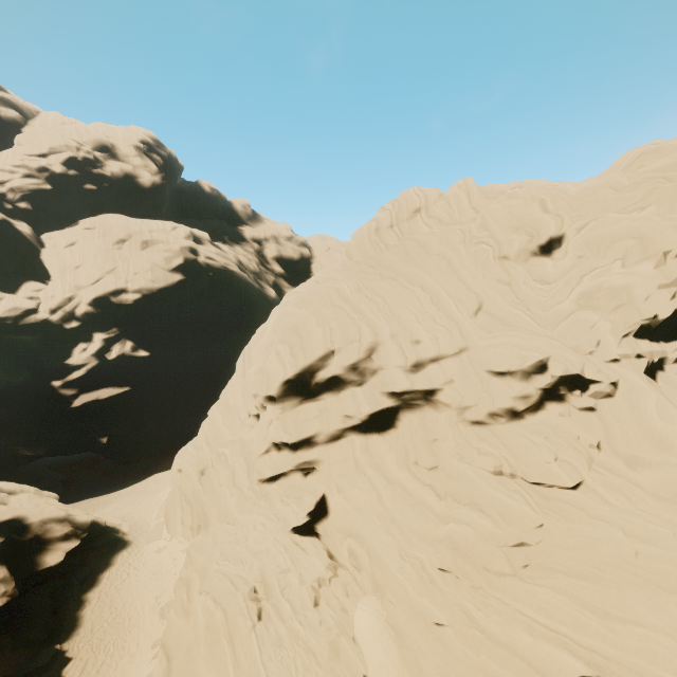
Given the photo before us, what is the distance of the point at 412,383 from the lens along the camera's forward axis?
23172mm

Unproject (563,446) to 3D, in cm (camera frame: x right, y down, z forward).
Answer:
(1324, 639, 1994)

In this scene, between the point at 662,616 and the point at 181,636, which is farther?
the point at 181,636

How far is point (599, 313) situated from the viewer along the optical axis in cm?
2108

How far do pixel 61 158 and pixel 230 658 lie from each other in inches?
3175

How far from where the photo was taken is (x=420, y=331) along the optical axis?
80.7 feet

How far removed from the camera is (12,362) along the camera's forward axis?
4766 cm

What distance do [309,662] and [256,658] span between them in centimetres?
238

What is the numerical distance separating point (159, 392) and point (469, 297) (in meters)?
52.7

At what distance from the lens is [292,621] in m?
16.9

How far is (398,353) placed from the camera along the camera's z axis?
23.7m

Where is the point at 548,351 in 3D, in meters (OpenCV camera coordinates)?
(13.11, 0.83, 21.14)

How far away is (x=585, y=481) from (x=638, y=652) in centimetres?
768

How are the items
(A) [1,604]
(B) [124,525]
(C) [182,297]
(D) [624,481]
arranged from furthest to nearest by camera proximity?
(C) [182,297] → (B) [124,525] → (A) [1,604] → (D) [624,481]

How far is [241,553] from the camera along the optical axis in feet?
67.3

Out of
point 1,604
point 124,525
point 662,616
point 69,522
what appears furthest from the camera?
point 124,525

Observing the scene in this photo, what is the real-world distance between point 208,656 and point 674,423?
2622 cm

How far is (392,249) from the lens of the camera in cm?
3244

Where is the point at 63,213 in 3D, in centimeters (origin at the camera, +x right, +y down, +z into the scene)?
(-5051, -2306, 6228)

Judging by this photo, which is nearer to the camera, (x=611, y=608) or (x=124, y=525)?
(x=611, y=608)

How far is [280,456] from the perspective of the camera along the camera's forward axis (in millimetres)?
27656

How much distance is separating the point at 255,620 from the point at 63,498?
43591mm
